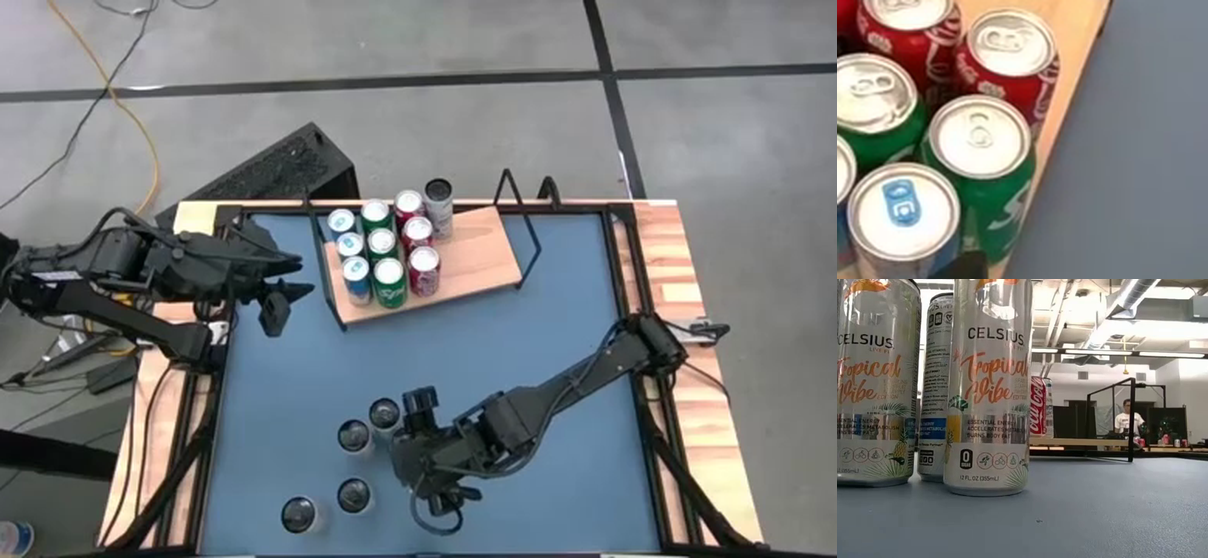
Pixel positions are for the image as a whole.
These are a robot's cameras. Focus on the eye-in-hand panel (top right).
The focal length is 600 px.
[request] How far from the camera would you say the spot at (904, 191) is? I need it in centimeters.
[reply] About 28.9 cm from the camera.
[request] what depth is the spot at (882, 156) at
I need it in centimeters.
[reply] I'd estimate 32.4 cm.
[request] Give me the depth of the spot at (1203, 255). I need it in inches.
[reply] It's 19.5 in away.
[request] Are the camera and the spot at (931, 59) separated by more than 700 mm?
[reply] no
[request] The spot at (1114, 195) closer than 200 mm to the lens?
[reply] no
